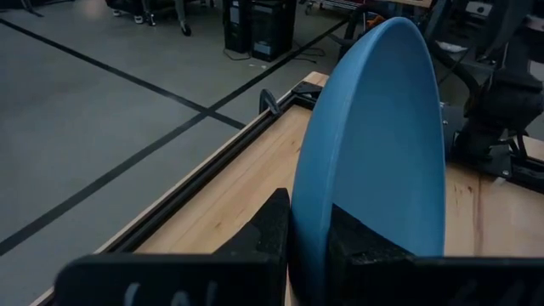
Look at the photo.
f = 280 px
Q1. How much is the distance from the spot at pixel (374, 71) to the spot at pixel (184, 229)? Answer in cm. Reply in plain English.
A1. The distance of the spot at pixel (374, 71) from the spot at pixel (184, 229) is about 32.0 cm.

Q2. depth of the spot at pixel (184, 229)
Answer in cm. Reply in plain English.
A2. Measured from the camera, the spot at pixel (184, 229) is 37.6 cm away.

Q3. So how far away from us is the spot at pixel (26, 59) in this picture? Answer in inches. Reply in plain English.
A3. In camera coordinates, the spot at pixel (26, 59) has a depth of 102.9 in.

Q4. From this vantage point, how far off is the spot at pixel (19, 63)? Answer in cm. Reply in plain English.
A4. Measured from the camera, the spot at pixel (19, 63) is 254.5 cm away.

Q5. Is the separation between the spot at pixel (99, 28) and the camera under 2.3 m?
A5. no

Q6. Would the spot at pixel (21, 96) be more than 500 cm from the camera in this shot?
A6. no

